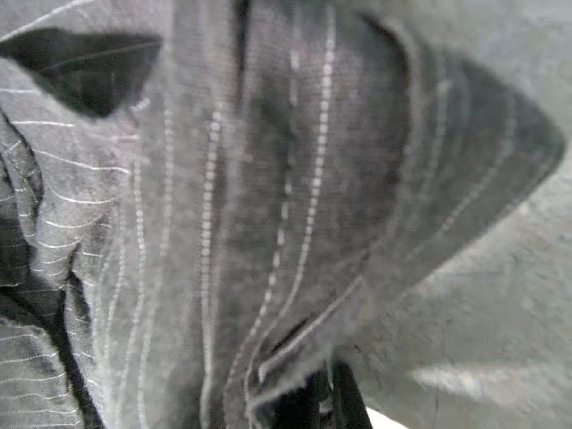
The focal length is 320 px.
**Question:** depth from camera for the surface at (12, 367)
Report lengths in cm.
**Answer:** 15.3 centimetres.

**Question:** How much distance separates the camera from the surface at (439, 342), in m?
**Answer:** 0.074 metres.

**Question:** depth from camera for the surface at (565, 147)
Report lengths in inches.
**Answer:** 1.9 inches.

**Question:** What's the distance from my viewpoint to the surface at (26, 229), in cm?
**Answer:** 11.7 centimetres.

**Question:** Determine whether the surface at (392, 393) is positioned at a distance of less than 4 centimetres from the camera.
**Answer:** No.

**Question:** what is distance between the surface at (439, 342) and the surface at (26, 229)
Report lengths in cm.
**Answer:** 13.2 centimetres.

